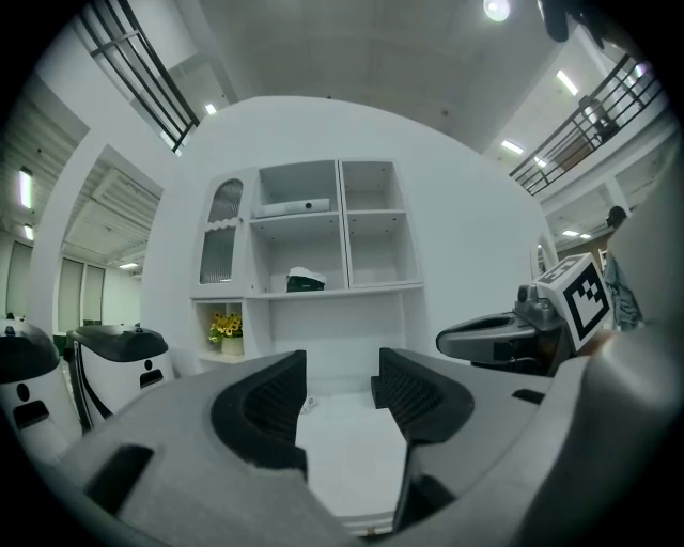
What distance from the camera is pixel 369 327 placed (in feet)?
2.58

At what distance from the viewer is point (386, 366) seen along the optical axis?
0.284 feet

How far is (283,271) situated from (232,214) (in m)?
0.38

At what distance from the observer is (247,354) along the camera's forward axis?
531 millimetres

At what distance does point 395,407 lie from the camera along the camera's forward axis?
70 millimetres

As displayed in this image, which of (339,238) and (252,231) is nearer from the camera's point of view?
(252,231)

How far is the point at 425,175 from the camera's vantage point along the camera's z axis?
952mm

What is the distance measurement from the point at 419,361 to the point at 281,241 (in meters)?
0.90

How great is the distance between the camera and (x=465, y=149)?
1023mm

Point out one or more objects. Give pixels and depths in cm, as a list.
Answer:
- pack [304,281]: 61.6 cm

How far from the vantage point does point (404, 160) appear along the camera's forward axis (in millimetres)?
972

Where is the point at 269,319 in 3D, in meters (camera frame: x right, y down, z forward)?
(-0.373, 0.243, 0.772)

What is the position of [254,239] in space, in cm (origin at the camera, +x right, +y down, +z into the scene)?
(-39.6, -15.0, 67.0)

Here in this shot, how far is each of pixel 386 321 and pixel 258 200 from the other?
880mm

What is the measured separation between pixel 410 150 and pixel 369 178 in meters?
0.58

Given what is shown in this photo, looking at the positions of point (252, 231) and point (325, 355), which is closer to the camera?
point (252, 231)

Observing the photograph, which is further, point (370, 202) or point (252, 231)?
point (370, 202)

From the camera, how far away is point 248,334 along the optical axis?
56.0 centimetres
